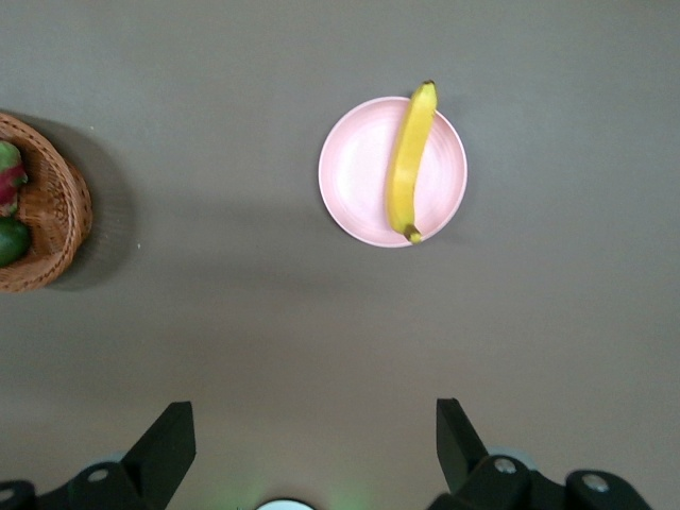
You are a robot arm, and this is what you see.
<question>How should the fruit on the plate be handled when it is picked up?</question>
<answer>Grip gently around the middle.</answer>
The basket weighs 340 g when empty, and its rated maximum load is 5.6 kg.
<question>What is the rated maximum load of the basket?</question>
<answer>5.6 kg.</answer>
<question>From this vantage point, how far off is the surface at (232,492) in inches?</question>
<answer>27.8</answer>
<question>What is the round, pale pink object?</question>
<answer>A plate.</answer>
<question>distance from camera to the pink plate at (356,175) in inches?</question>
<answer>22.3</answer>
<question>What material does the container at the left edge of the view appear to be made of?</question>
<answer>It appears to be made of woven wicker.</answer>
